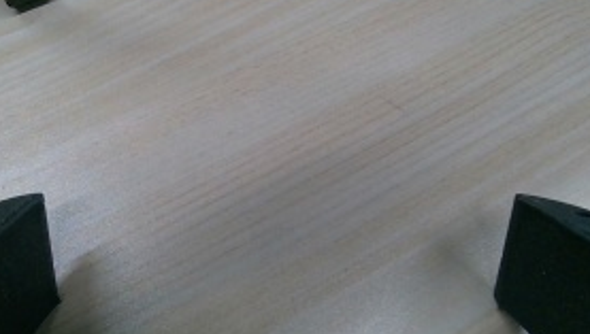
Q: Estimate the camera's range to pixel <410, 194>.
A: 4.5 inches
Q: Find the distance between pixel <574, 247> and the camera.
A: 2.9 inches
Q: Which one is deeper in the image, pixel <373, 5> or pixel <209, 271>?
A: pixel <373, 5>
